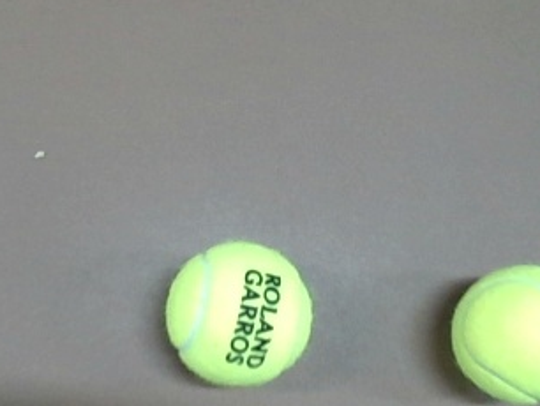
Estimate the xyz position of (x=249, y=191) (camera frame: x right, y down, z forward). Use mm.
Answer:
(-11, -6, 368)

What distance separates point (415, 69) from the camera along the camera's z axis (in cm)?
40.0

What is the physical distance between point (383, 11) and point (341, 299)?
0.539 feet

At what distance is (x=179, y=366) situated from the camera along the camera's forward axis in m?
0.341

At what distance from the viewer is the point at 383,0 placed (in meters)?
0.405

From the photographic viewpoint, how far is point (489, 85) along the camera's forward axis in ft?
1.332

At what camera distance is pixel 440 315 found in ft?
1.225

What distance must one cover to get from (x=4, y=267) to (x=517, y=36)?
12.33 inches

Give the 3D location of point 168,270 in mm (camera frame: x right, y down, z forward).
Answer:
(-53, 35, 351)

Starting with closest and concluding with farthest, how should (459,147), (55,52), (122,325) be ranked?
(122,325), (55,52), (459,147)

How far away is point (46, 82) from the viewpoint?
14.16 inches

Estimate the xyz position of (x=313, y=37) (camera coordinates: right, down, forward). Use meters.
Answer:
(0.023, -0.090, 0.393)

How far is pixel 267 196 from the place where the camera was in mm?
369

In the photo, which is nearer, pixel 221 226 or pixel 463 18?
pixel 221 226

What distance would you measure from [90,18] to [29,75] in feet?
0.151

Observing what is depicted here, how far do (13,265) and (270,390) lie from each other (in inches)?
5.80

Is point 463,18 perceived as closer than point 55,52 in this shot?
No

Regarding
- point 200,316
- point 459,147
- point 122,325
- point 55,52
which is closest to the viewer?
point 200,316

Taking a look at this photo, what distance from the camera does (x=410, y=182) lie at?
386mm

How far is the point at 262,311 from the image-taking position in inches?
11.77

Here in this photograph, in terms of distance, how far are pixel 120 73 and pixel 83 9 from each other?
0.041 metres

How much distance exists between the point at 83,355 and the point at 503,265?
23.0 cm

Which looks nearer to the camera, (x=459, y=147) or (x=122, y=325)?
(x=122, y=325)
